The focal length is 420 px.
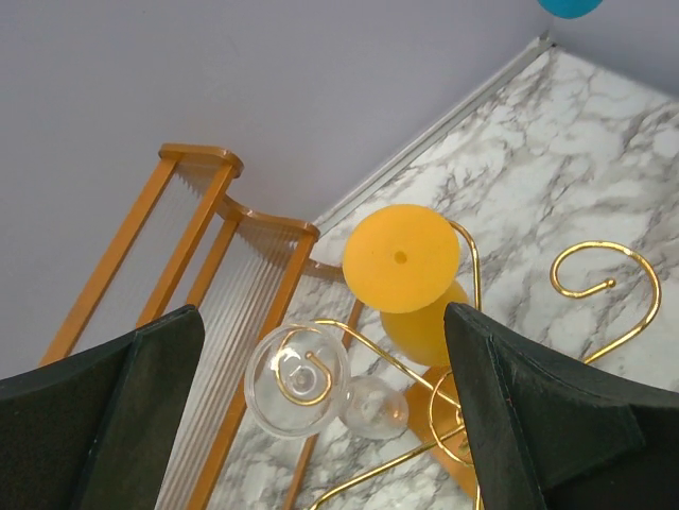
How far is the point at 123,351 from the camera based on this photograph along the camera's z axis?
97 millimetres

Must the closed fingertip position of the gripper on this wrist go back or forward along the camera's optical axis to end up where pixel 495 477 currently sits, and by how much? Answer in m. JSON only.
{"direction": "back", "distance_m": 0.046}

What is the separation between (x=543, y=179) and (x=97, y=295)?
0.62 m

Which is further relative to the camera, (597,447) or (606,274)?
(606,274)

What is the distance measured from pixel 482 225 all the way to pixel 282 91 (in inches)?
13.76

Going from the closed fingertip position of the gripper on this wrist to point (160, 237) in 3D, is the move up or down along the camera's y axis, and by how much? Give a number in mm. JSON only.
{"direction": "up", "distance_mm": 46}

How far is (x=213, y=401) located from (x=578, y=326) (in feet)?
1.74

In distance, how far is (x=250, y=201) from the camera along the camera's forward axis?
63.3 cm

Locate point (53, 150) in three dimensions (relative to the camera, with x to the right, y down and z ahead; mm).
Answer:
(-304, -115, 431)

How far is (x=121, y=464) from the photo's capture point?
9.3 cm

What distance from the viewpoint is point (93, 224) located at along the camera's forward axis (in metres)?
0.51

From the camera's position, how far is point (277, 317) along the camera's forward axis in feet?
1.61

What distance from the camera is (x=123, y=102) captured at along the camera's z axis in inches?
17.37

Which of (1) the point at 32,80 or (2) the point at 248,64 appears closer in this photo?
(1) the point at 32,80

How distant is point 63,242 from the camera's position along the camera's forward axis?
1.642 ft

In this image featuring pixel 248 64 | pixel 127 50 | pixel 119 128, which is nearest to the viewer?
pixel 127 50

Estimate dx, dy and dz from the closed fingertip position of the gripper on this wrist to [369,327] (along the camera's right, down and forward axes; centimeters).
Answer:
(4.6, 8.1, 47.0)

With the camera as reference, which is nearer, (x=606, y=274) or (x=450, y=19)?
(x=606, y=274)

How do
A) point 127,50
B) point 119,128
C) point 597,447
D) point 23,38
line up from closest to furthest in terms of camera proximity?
point 597,447 < point 23,38 < point 127,50 < point 119,128

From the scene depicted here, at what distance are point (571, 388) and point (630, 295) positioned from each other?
0.56 meters

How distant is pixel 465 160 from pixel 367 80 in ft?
0.70

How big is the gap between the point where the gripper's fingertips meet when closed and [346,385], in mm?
111

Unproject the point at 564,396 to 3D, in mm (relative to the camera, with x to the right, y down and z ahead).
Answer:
(38, 23, 71)

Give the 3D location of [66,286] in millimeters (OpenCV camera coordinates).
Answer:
(-364, 34, 540)

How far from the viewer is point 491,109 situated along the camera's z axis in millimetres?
730

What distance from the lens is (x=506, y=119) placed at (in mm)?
711

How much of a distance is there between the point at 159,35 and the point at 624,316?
629 mm
